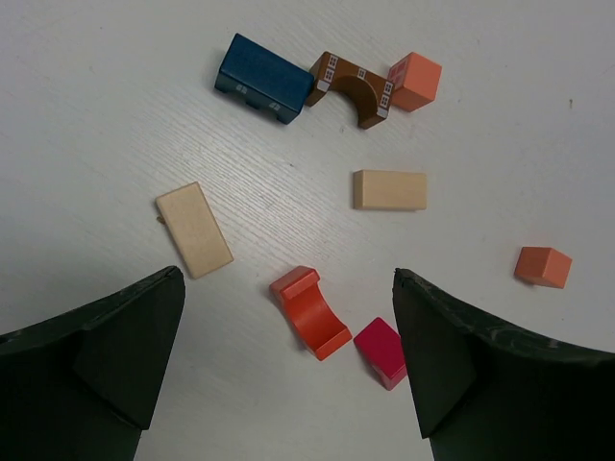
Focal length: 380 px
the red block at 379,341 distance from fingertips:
6.9 in
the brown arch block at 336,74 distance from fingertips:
6.9 in
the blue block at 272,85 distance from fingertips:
6.0 in
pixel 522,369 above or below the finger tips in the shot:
below
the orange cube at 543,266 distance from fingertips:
11.3 in
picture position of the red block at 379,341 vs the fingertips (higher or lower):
lower
